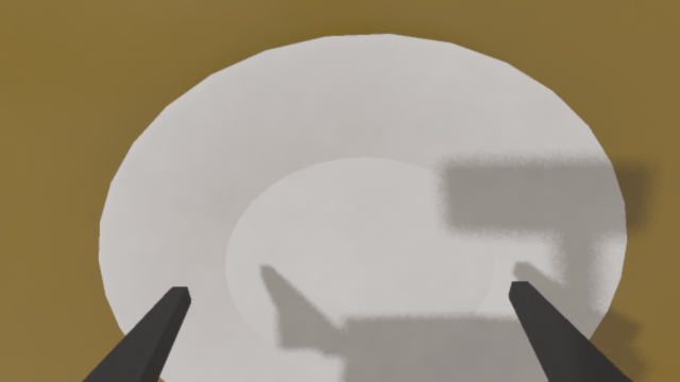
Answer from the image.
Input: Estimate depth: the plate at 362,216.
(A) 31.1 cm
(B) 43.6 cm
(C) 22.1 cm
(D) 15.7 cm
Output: D
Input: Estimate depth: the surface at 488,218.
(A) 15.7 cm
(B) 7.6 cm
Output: A
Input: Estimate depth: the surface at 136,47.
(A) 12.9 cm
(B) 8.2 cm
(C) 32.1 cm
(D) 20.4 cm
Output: A
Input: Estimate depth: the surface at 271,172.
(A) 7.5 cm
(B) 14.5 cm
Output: B
